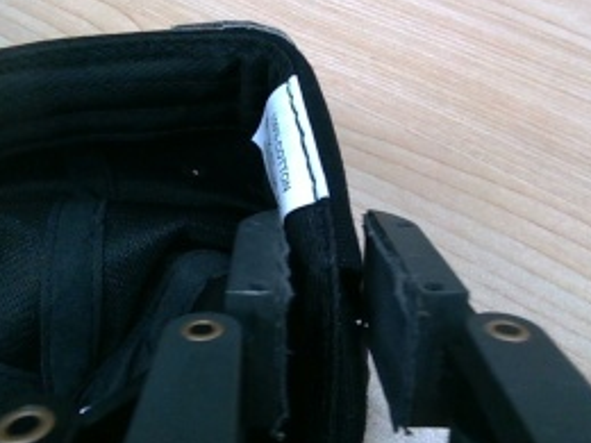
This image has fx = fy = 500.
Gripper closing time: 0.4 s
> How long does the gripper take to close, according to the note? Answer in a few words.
0.4 s
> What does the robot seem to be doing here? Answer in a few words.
Grasping the edge of a black fabric item
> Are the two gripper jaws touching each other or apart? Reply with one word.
Apart
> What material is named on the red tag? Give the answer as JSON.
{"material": "cotton", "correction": "the tag is white, not red"}
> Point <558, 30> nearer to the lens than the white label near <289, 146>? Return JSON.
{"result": false}
